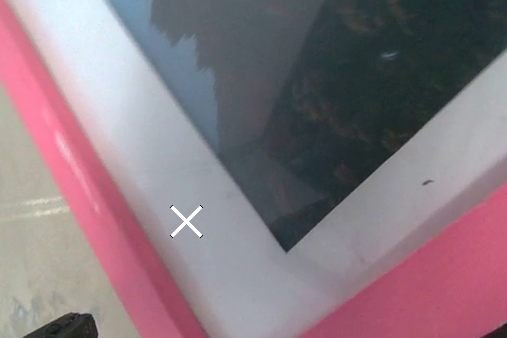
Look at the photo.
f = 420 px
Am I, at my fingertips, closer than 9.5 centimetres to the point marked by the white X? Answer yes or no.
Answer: Yes.
